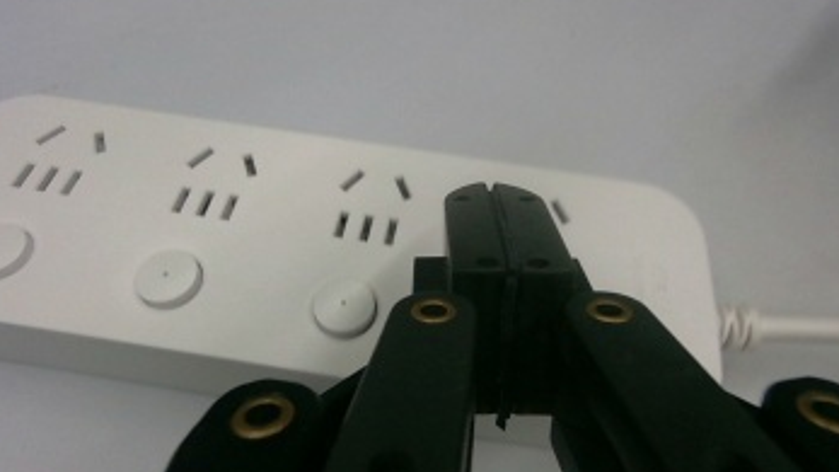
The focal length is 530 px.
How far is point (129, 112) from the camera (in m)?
0.149
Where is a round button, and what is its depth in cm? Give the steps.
Position in the image: (168, 277)
Edge pixels: (136, 280), (201, 280)
Size in the image = 201 - 136 = 65 px
Physical size ≈ 1.5 cm
Depth = focal length * physical size / size in the image = 530 * 1.5 / 65 = 12.2 cm
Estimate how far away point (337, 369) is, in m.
0.115
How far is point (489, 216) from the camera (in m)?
0.097
